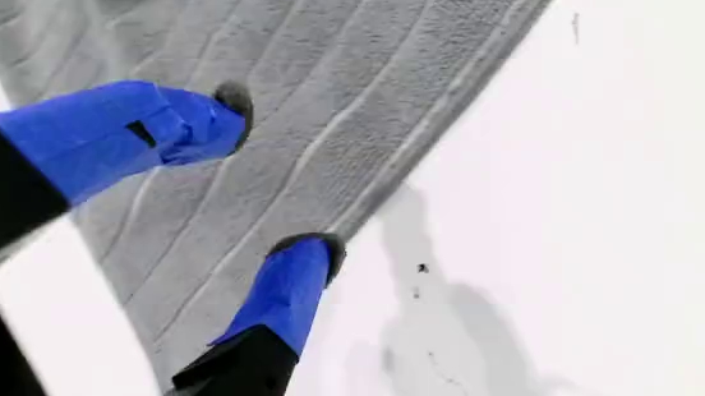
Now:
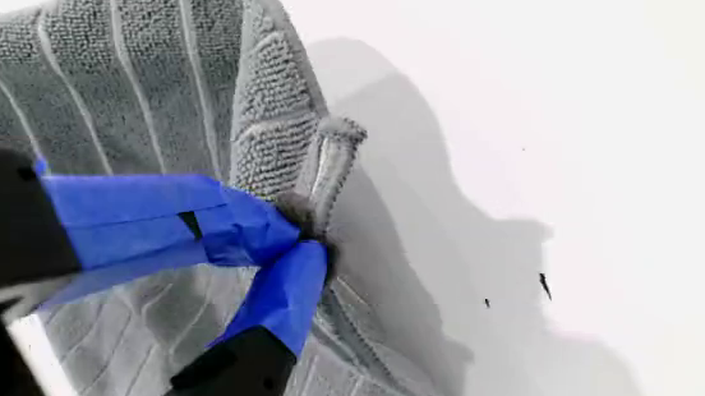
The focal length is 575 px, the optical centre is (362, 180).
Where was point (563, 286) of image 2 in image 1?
[606, 27]
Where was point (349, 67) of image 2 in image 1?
out of view
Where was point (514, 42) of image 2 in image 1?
out of view
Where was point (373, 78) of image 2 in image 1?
out of view
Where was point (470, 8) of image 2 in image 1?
out of view
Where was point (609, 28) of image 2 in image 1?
out of view
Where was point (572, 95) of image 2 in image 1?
out of view
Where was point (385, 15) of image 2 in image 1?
out of view
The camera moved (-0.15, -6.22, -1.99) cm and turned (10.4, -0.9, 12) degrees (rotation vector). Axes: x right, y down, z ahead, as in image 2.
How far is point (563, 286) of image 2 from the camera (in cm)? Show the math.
In image 1: (606, 27)
Lens distortion: small
With the camera's turn undone = (606, 27) rotated by (-10.4, 0.9, -12) degrees = (582, 87)
Shift in y = 87 - 286 = -199 px
Pixels from centre = 87 - 180 = -93 px
Depth = (focal length · move down - pixels from centre · move ahead) / shift = (575 · (-6.22) - (-93) · (-1.99)) / (-199) = (-3576.5 - 185.07) / (-199) = -3761.57 / (-199) = 18.9 cm
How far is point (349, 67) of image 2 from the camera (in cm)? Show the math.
In image 1: out of view, so can't triangulate
Depth ≈ 24.3 cm
